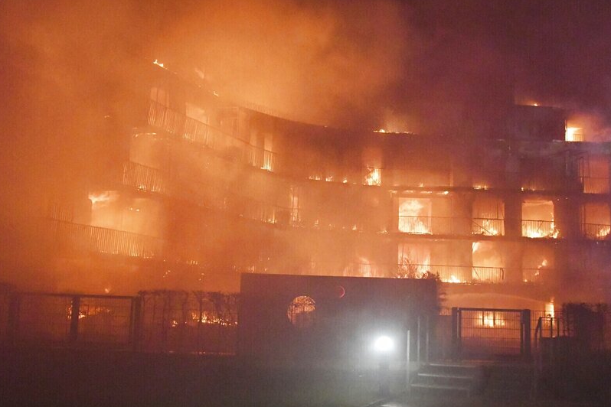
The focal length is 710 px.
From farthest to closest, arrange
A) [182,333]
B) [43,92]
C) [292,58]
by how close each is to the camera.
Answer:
1. [292,58]
2. [43,92]
3. [182,333]

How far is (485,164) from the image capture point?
113 ft

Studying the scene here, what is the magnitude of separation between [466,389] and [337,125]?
23.7 meters

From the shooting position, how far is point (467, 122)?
119 feet

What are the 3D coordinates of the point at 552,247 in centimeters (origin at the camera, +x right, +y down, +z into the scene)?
(1173, 209, 3331)

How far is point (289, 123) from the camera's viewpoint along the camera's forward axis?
32061mm

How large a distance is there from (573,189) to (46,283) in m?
24.8

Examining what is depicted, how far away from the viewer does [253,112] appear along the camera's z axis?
30.0 m

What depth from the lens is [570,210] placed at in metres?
33.8

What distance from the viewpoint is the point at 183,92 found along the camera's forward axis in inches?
1007

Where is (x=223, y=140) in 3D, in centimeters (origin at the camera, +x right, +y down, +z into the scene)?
(-326, -250, 2805)

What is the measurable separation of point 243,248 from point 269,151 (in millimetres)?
4822

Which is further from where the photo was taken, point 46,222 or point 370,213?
point 370,213

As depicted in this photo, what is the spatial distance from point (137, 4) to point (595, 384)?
16.0m

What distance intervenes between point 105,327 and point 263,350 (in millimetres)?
3460

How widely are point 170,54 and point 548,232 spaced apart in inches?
777

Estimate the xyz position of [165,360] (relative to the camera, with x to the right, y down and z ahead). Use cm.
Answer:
(-253, 285, 1289)

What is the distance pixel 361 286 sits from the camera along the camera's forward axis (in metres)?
16.1

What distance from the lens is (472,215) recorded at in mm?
33885

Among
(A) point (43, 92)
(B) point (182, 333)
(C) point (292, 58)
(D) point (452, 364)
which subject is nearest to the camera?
(D) point (452, 364)

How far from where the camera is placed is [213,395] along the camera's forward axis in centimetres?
1069

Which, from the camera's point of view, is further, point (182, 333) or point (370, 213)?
point (370, 213)
